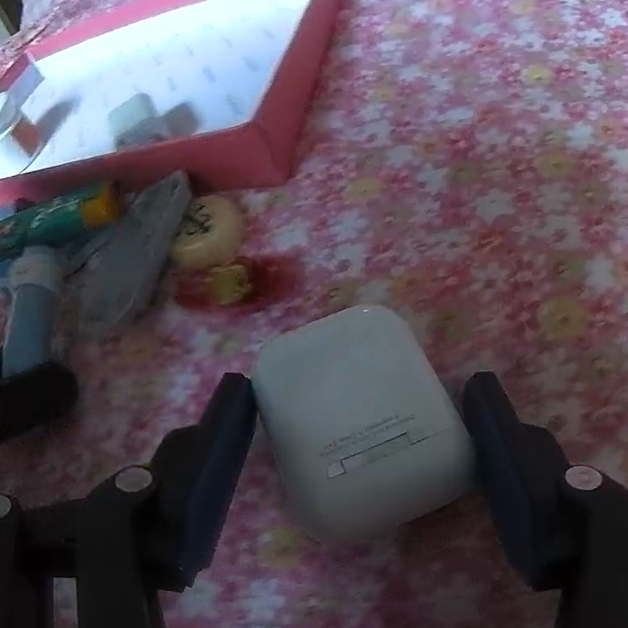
> Could you tell me the width of the white earbud case at pixel (361,417)? Measure in cm. Answer in JSON.
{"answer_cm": 4.0}
> The white earbud case at pixel (361,417) or the floral bedspread at pixel (602,200): which one is farther away from the camera? Answer in JSON.
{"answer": "floral bedspread"}
> How much is the distance from the floral bedspread at pixel (602,200) to the white earbud case at pixel (361,417)? Measure in cm. Answer in JSON.
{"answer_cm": 10.8}
